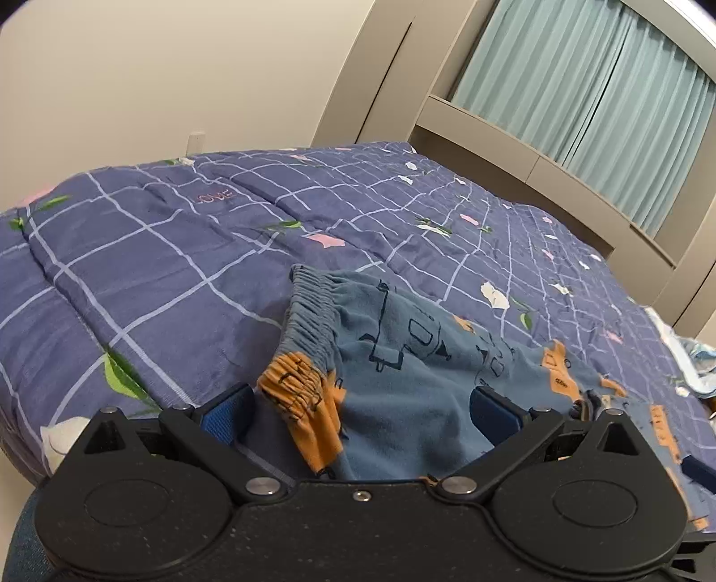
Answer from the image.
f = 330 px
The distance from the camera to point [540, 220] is 1.083 metres.
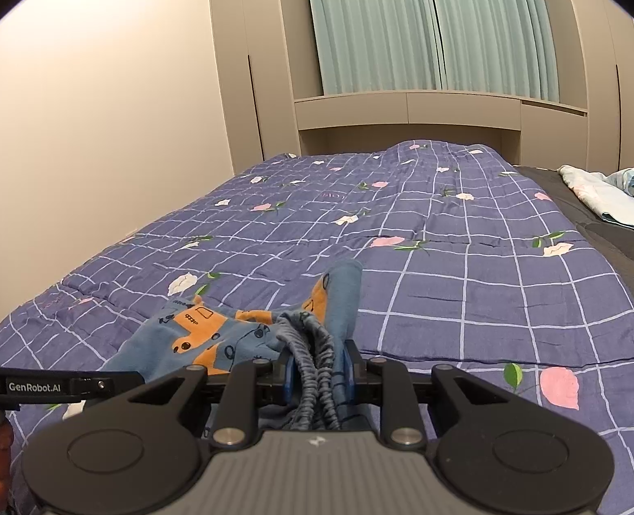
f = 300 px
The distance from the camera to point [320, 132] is 1.942 metres.
